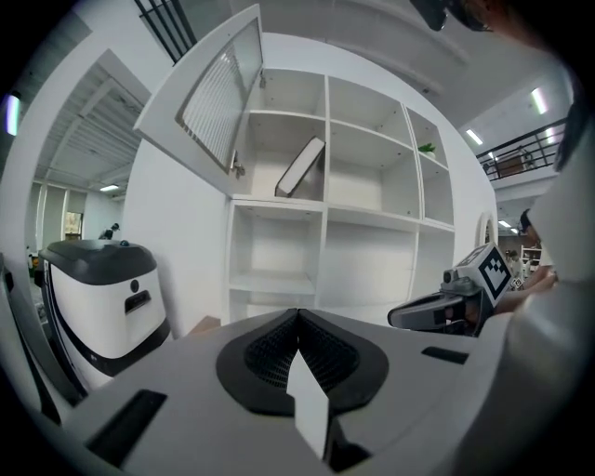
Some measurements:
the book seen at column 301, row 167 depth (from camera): 37.7 cm
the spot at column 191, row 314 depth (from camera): 68.5 cm
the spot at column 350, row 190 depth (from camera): 66.2 cm
